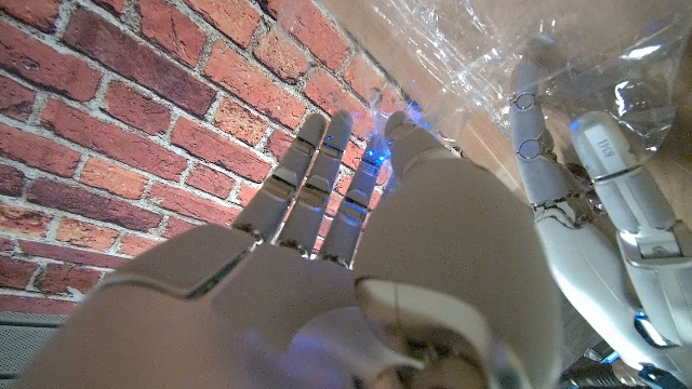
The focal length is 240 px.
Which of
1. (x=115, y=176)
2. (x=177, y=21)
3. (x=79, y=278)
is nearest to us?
(x=177, y=21)

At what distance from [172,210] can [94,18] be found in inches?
11.98

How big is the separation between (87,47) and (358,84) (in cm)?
42.5

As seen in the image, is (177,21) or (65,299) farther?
(65,299)

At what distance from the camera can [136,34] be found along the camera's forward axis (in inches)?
13.89

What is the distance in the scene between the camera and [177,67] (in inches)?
15.27

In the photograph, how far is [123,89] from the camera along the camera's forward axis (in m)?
0.378

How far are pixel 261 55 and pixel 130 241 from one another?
452 mm

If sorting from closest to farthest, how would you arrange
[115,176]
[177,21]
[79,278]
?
1. [177,21]
2. [115,176]
3. [79,278]

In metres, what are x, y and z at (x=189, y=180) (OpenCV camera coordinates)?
(-0.324, -0.041, 0.486)

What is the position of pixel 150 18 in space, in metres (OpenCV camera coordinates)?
(-0.290, -0.248, 0.350)

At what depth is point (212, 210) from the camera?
53.6 cm

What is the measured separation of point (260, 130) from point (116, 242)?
1.233ft

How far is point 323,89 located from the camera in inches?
19.19

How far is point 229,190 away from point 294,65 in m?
0.276

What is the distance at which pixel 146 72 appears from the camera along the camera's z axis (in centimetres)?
37.8

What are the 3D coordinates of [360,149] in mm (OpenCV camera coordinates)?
(25, -120, 587)

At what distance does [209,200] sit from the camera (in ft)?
1.710

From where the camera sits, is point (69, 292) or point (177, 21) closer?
point (177, 21)

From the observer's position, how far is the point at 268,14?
398 millimetres

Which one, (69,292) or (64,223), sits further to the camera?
(69,292)

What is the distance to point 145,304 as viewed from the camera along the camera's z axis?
0.052 metres

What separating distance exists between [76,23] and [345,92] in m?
0.404
